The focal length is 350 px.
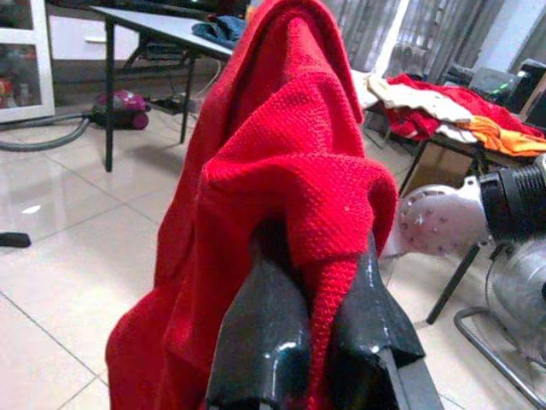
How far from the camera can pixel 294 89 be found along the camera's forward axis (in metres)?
0.089

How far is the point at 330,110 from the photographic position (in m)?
0.090

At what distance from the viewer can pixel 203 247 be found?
103mm

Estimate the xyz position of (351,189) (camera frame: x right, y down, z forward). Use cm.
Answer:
(1.4, -0.3, 6.6)

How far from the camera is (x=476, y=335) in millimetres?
1353

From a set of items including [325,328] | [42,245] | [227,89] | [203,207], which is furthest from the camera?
[42,245]

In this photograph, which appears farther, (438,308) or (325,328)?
(438,308)

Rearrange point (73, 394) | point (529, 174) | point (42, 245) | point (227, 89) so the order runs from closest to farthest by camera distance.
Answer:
point (227, 89)
point (529, 174)
point (73, 394)
point (42, 245)

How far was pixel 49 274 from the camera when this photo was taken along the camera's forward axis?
1.032 meters

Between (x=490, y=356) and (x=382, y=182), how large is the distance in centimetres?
150.2

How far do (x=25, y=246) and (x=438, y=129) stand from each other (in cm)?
131.0

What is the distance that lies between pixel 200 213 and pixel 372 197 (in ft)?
0.153

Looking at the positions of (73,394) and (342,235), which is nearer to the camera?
(342,235)

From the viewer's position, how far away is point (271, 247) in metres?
0.070

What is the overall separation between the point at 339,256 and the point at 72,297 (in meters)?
1.137

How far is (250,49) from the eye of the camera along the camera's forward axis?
12.4 cm

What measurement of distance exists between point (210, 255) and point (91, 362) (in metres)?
0.970

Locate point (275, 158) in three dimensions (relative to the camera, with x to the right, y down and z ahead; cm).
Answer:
(0.0, -1.0, 7.4)

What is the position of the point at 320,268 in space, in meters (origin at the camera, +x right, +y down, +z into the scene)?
(0.008, 0.012, 0.062)

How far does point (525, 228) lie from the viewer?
25.6 cm

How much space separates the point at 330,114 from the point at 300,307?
2.02 inches

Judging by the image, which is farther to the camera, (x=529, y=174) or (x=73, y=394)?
(x=73, y=394)

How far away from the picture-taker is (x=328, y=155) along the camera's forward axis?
70mm
